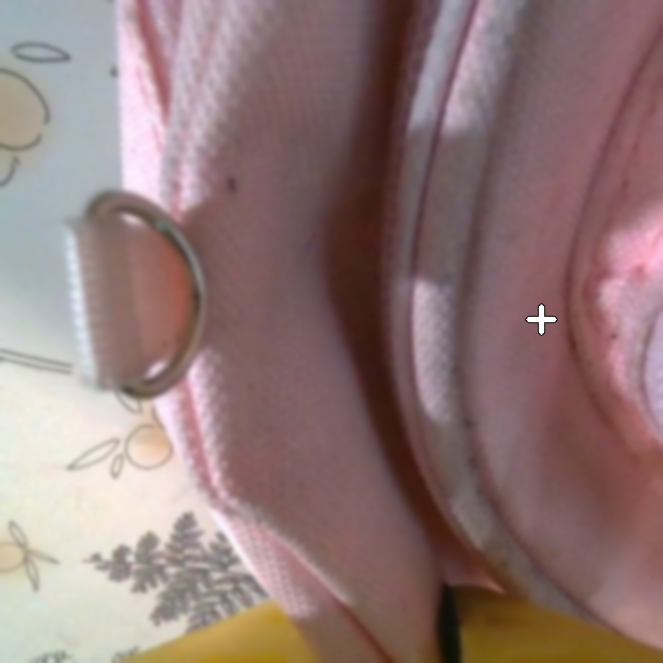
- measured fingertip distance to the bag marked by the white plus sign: 5cm
